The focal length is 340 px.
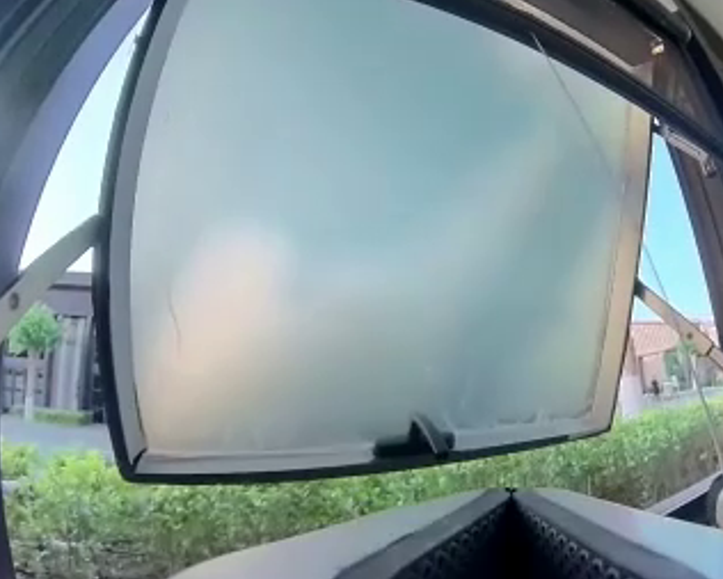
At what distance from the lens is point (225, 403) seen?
0.456m

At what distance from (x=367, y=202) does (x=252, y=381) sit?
0.891 feet

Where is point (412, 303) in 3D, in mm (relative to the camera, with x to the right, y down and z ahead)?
(70, 19, 486)

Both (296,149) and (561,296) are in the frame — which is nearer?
(296,149)

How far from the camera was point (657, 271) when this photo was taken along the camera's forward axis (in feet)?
1.484

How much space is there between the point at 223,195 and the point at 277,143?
0.091 meters

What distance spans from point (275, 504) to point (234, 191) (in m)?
0.920

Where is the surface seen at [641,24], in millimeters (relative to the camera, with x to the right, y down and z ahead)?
(437, -506, 401)

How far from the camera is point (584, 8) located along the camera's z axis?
1.379 ft

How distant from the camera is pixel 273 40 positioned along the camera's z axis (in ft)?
1.418

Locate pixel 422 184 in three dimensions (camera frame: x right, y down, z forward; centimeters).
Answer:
(7.8, -14.7, 47.6)

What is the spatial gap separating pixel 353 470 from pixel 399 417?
9.8 cm

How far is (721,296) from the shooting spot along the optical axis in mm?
327

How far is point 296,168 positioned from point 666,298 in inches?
24.00

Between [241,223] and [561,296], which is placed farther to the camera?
[561,296]

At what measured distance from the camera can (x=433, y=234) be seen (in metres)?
0.484

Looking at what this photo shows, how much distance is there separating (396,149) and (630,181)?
435 mm

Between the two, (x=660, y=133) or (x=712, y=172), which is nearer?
(x=712, y=172)

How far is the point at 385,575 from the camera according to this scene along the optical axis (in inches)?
2.20

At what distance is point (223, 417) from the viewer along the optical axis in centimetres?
45.6

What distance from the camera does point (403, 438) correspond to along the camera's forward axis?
0.478 meters
